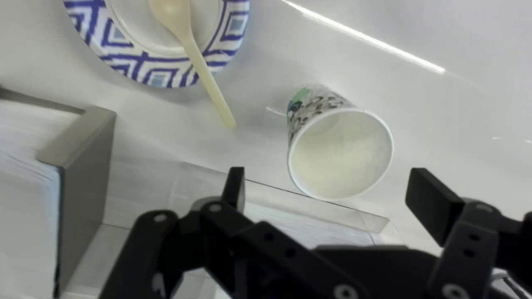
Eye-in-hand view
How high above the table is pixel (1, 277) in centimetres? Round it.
13
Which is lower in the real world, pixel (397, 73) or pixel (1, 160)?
pixel (397, 73)
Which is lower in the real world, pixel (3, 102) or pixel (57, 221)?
pixel (3, 102)
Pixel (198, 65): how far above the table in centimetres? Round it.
4
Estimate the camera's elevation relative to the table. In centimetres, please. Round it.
32
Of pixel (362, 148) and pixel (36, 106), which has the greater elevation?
pixel (362, 148)
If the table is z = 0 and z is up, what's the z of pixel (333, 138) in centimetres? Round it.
4
